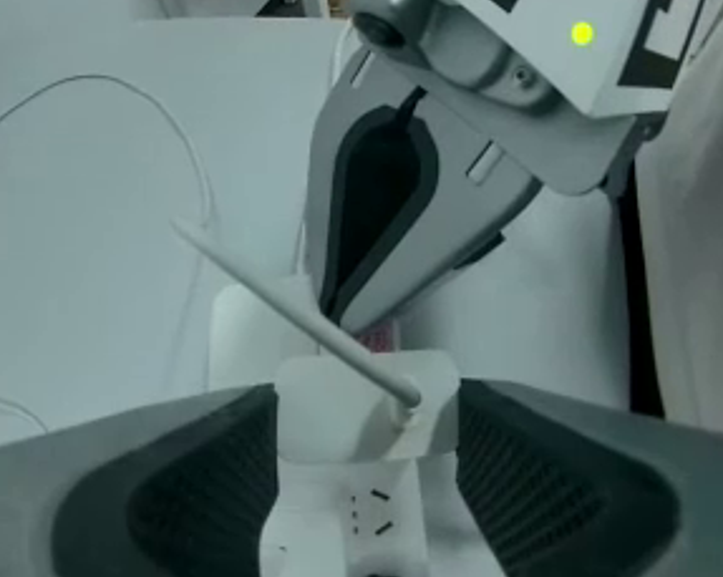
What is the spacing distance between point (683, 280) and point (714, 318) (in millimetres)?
26

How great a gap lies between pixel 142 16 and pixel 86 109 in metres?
0.954

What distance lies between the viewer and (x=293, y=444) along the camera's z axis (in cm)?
8.6

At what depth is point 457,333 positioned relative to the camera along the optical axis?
207 mm

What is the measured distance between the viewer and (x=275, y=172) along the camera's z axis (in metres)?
0.251

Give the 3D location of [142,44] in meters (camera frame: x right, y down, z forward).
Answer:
(-0.245, -0.254, 0.324)

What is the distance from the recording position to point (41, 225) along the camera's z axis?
0.256 meters

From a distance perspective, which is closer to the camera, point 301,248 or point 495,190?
point 495,190

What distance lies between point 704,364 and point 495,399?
0.160m

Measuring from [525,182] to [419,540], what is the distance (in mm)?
149

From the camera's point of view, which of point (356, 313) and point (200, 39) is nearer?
point (356, 313)

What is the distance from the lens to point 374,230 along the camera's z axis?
0.160 m

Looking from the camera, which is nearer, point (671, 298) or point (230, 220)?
point (671, 298)

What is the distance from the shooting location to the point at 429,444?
87mm

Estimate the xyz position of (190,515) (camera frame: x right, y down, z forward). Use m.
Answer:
(-0.023, 0.032, 0.049)

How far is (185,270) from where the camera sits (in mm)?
235

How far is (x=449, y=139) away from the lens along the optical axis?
12.1cm

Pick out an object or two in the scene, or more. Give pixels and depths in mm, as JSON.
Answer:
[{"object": "charger", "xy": [366, 409], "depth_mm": 89}]
